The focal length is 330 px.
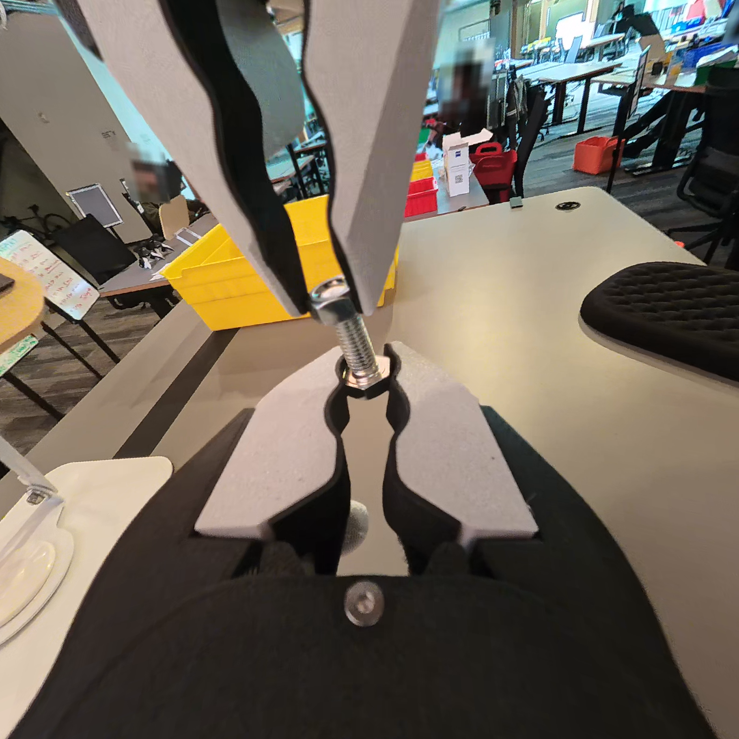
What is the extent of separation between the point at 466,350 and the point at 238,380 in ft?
0.863

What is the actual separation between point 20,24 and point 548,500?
7977 millimetres

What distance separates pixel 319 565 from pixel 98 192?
3795 millimetres

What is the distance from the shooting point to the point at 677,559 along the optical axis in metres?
0.175

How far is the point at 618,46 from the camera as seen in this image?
5050 millimetres

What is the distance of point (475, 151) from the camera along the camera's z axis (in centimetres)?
247.4

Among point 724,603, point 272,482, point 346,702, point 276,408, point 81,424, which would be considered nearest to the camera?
point 346,702

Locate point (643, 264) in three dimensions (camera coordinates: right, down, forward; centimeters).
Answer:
(28.8, -10.9, 35.1)

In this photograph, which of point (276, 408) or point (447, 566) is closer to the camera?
point (447, 566)

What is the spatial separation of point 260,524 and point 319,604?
2.1 cm

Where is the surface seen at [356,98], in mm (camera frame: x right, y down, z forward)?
(-2, -47, 59)

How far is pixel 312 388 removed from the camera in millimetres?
100

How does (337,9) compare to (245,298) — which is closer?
(337,9)

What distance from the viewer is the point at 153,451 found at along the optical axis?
1.080ft

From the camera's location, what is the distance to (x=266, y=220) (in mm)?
79

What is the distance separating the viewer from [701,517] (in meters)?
0.186

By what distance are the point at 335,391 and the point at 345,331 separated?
1.8cm

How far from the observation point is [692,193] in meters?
2.044

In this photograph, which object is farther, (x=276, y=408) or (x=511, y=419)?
(x=511, y=419)

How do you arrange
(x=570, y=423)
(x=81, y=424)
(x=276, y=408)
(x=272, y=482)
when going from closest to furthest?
(x=272, y=482)
(x=276, y=408)
(x=570, y=423)
(x=81, y=424)

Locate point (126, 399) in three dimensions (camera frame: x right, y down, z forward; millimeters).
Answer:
(-312, 40, 414)

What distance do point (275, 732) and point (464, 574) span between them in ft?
0.109

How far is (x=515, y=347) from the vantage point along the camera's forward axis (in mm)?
325
